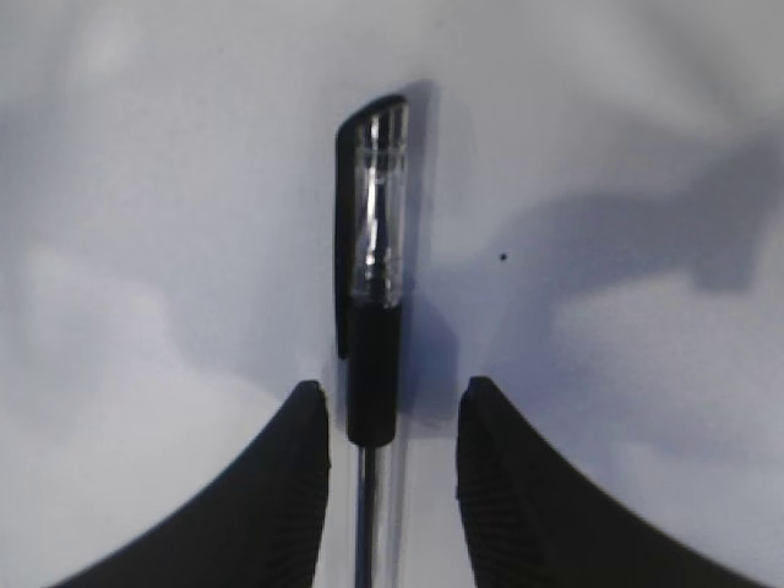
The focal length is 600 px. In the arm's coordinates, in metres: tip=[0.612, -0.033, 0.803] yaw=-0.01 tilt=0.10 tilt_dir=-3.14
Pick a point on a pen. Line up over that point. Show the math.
Pen: at (371, 140)
Spot straight below the gripper: (388, 396)
Gap right in the picture ≈ -0.004 m
Gap up in the picture ≈ 0.051 m
Picture right, in the arm's axes = (cos(yaw), sin(yaw)) = (cos(-0.01), sin(-0.01)) = (1.000, -0.010)
Picture up, in the arm's axes = (-sin(yaw), cos(yaw)) = (0.010, 1.000)
Move = gap right * picture right + gap up * picture up = -0.004 * (1.000, -0.010) + 0.051 * (0.010, 1.000) = (-0.003, 0.051) m
New position = tip + move = (0.612, -0.033) + (-0.003, 0.051) = (0.609, 0.018) m
Distance to move = sqrt((-0.003)^2 + 0.051^2) = 0.051 m
Lined up to begin with (within 0.02 m)? 0.051 >= 0.02, so no
